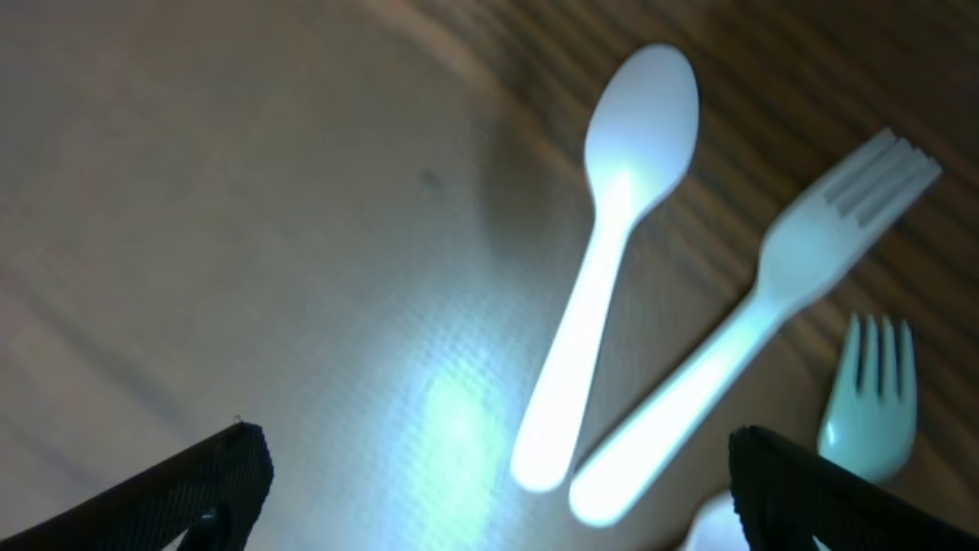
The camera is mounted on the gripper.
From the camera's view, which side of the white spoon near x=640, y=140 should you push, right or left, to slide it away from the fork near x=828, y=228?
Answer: right
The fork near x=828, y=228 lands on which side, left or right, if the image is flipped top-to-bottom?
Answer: right
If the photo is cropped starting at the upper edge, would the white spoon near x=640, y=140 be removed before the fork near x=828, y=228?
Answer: yes
